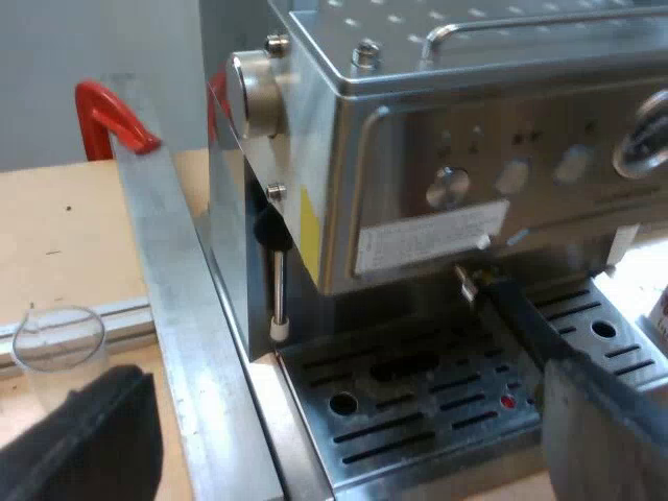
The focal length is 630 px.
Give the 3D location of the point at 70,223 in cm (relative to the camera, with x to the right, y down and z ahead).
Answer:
(-26.7, -4.2, 62.6)

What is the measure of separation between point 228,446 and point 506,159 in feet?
0.87

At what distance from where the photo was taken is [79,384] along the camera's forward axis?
0.39m

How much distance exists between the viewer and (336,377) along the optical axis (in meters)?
0.45

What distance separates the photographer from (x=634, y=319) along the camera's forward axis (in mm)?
513

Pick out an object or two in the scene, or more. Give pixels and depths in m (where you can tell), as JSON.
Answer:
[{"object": "clear measuring glass", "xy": [56, 350]}, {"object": "thin steam wand", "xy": [277, 292], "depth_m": 0.410}, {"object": "espresso machine", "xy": [418, 157], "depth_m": 0.230}, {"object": "slotted drip tray", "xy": [418, 402], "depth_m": 0.437}, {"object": "aluminium bar", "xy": [173, 303], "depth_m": 0.494}, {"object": "red hook", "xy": [111, 115], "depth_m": 0.636}]

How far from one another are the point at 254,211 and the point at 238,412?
5.62 inches

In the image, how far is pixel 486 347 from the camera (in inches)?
18.84

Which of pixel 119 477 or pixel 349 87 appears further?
pixel 349 87

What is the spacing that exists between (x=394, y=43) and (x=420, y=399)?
0.28m

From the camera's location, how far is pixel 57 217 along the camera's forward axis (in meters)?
0.63

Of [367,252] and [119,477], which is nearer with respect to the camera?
[119,477]

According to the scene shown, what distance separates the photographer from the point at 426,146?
22.8cm

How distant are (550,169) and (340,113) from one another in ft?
0.34

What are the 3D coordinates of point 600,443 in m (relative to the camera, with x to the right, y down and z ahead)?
(0.040, 0.027, 0.098)

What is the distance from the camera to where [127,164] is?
2.034 feet

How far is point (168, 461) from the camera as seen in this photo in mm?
454

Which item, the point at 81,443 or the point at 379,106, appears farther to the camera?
the point at 379,106
